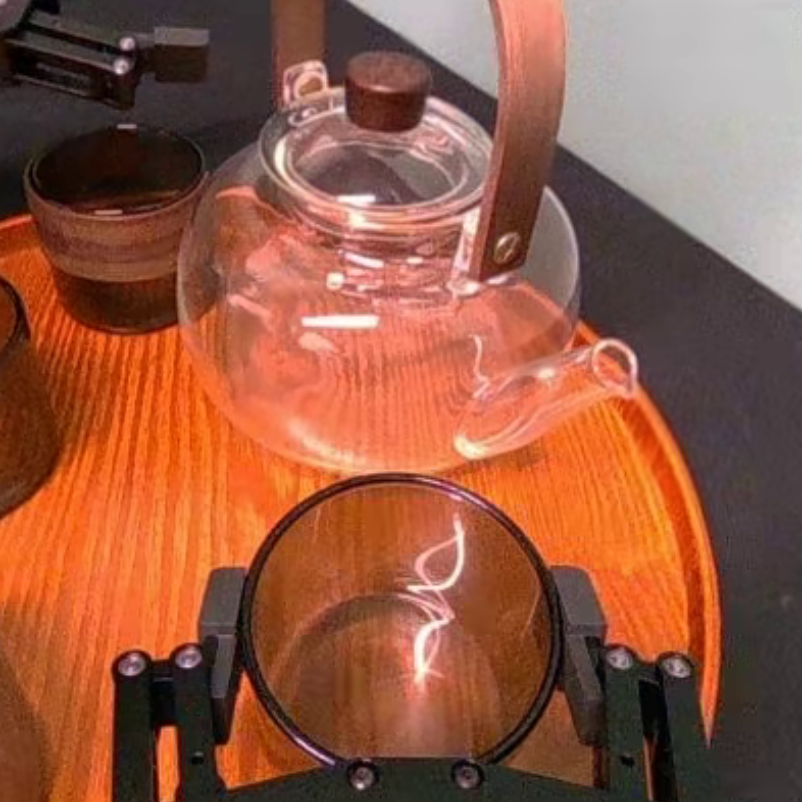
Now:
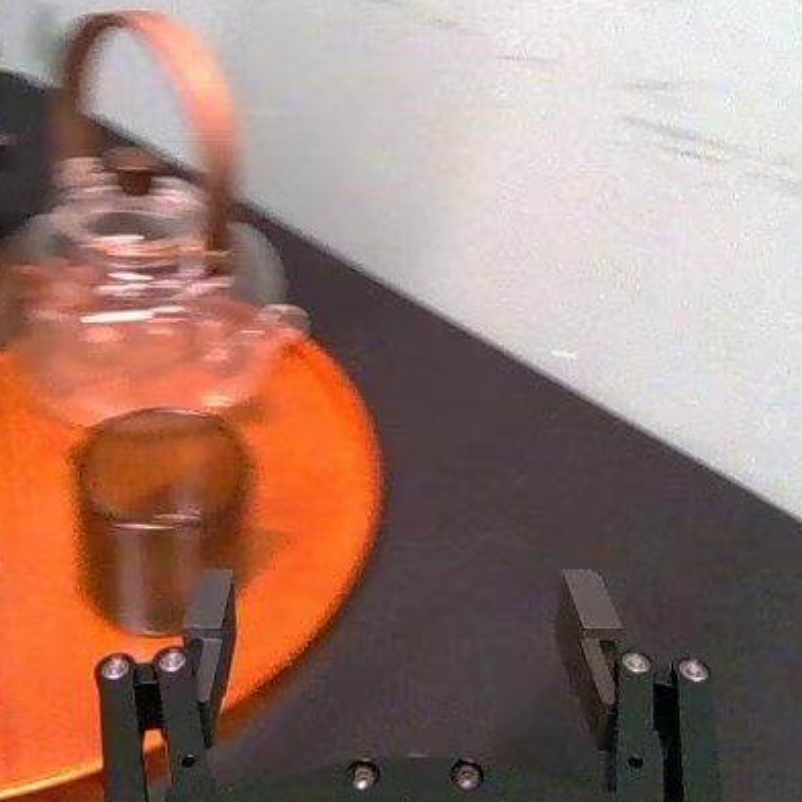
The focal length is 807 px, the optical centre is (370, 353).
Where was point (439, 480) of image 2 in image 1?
out of view
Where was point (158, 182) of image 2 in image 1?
[419, 110]
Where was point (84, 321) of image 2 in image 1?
[295, 322]
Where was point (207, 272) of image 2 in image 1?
[481, 266]
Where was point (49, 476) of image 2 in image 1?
[234, 531]
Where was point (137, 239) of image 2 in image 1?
[381, 202]
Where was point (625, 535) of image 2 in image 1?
out of view
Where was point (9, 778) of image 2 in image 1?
out of view
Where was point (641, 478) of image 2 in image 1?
out of view
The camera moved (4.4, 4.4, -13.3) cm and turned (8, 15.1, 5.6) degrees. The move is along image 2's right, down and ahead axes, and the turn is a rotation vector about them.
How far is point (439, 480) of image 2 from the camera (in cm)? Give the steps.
In image 1: out of view, so can't triangulate
Estimated depth ≈ 40.5 cm
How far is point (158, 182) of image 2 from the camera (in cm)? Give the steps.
In image 1: (419, 110)
Lens distortion: small
With the camera's turn undone = (419, 110) rotated by (-8, -15.1, -5.6) degrees = (187, 232)
Parallax in y = 232 - 182 = 50 px
Pixels from centre = 232 - 353 = -121 px
Depth = (focal length * move down - pixels from centre * move ahead) / parallax = (807 * 4.4 - (-121) * (-13.3)) / 50 = (3550.8 - 1609.3) / 50 = 1941.5 / 50 = 38.8 cm
